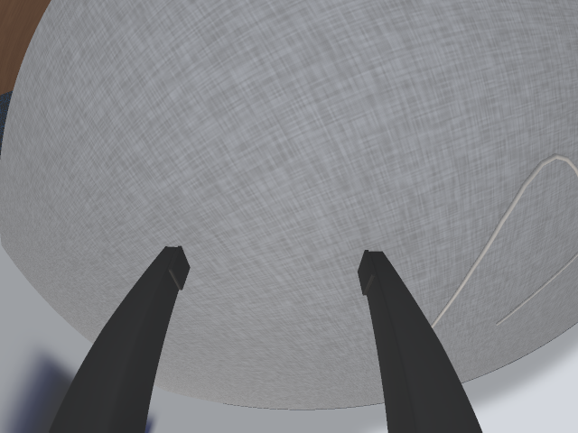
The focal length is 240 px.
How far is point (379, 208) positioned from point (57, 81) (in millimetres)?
197

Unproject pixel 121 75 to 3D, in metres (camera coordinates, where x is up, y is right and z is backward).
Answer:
(0.066, -0.078, -0.078)

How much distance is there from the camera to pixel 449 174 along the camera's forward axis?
8.8cm

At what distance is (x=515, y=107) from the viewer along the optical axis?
6.4 centimetres

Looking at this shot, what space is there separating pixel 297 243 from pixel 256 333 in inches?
4.21

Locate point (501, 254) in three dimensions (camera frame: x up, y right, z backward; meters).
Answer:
(-0.024, 0.135, -0.108)

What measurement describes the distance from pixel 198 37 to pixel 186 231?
9.8 centimetres

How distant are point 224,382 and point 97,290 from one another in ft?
0.746

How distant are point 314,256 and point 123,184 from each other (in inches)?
4.54

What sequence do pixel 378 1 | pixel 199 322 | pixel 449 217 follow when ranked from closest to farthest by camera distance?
pixel 378 1 → pixel 449 217 → pixel 199 322

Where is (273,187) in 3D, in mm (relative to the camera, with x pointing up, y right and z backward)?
(13, -7, -104)

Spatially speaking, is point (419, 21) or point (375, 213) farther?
point (375, 213)

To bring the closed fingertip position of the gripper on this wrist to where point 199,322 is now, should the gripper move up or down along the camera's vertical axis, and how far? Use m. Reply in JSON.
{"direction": "down", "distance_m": 0.072}

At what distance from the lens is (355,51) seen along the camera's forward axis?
0.069 metres

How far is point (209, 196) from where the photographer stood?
0.110 m

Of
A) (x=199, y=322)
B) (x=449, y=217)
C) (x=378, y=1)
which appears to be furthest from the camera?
(x=199, y=322)

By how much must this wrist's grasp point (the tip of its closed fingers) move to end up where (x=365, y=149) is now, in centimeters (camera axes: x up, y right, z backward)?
(4.7, 3.8, 2.1)

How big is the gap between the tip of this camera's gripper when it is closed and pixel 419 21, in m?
0.120

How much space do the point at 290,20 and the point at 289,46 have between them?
0.034 ft

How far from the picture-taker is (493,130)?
0.238 feet

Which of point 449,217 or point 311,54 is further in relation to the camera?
point 449,217

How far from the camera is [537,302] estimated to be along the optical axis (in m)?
0.132

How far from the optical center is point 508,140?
0.239ft

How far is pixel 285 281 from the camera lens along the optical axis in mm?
137

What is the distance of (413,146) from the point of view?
0.085 metres
